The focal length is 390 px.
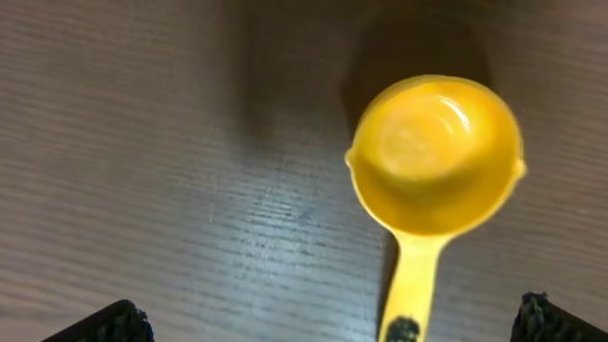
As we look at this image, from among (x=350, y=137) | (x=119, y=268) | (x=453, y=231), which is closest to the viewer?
(x=453, y=231)

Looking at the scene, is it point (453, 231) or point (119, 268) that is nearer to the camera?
point (453, 231)

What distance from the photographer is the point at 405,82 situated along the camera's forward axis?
0.137 metres

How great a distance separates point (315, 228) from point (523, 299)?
107mm

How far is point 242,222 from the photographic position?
186mm

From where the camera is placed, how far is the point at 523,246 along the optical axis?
0.178m

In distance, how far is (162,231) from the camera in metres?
0.191

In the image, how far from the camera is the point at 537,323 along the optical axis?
0.275ft

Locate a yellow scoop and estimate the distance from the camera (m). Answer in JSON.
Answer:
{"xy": [433, 161], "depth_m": 0.169}

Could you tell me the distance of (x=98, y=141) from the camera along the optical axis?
0.185m

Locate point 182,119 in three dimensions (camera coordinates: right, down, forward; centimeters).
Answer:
(-5.4, -2.3, 17.9)

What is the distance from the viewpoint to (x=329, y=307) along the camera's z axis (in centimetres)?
19.1

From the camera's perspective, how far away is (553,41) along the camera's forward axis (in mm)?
160

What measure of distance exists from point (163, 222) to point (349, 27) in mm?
124

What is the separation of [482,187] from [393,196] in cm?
3.7

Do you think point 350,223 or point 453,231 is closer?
point 453,231

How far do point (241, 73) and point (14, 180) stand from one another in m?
0.120

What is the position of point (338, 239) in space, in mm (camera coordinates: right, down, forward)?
(17, 33, 184)
